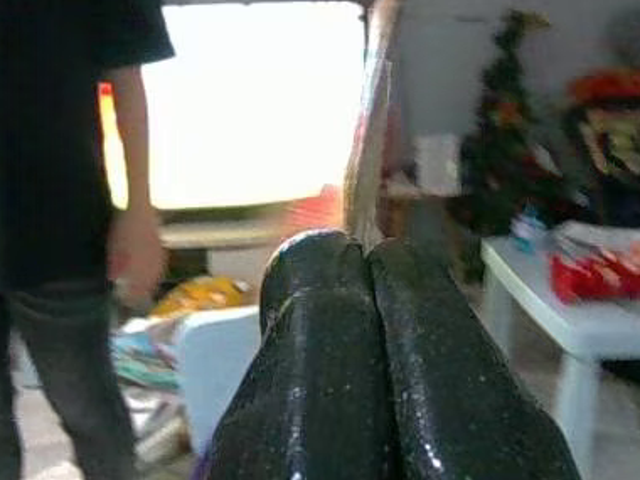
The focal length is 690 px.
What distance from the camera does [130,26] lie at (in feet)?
3.050

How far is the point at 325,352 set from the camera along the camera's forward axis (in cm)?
6.8

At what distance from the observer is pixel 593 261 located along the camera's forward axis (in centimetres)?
120.9

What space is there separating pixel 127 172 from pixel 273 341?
937 millimetres

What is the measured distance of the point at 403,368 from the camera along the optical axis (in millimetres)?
68

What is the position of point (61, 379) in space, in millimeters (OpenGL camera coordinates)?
(-392, -210, -1044)

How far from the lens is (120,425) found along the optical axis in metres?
1.134

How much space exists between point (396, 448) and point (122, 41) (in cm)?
96.2

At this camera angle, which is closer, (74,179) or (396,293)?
(396,293)

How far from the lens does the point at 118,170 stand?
100.3 cm

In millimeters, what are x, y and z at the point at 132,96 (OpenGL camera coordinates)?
(-264, 203, -953)

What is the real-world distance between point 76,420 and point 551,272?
850 millimetres

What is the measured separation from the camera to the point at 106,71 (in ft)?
3.098

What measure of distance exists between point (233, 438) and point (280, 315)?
1.5 centimetres

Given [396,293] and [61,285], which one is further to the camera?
[61,285]

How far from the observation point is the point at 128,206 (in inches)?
37.82

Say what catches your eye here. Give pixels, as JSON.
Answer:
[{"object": "thin pale stick", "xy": [383, 41]}]
